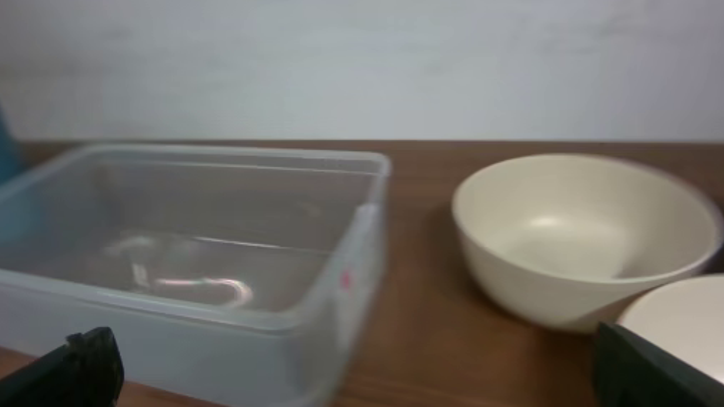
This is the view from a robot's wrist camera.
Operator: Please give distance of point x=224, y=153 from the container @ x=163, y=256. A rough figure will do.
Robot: About 5 inches.
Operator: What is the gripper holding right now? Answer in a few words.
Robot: Nothing; it's empty.
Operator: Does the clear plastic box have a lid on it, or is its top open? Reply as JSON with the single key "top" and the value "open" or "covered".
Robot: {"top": "open"}
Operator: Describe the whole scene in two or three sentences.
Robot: A clear plastic container sits on the left of a brown wooden surface, with a cream-coloured bowl to its right and part of another pale, rounded item at the right edge. Something blue is partly visible at the far left, and a plain pale wall is behind. The dark tips of a gripper show at the lower left and lower right, and the picture is somewhat blurry.
